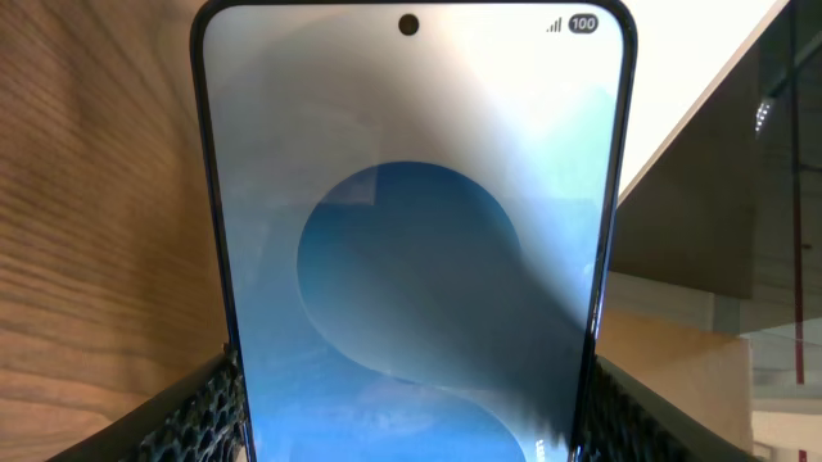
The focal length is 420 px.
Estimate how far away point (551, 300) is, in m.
0.083
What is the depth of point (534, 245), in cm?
8.0
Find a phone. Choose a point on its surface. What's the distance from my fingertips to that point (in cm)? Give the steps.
Where the fingertips would meet: pixel (410, 379), depth ≈ 9.5 cm
Phone: pixel (412, 122), depth ≈ 7.4 cm
Ahead = object depth - fingertip depth = 7.4 - 9.5 = -2.1 cm
Right of the fingertips ≈ 0.1 cm
Down from the fingertips ≈ -5.3 cm
Distance = √(ahead² + right² + down²) = √((-2.1)² + 0.1² + (-5.3)²) = 5.7 cm
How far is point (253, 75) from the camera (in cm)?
7.3
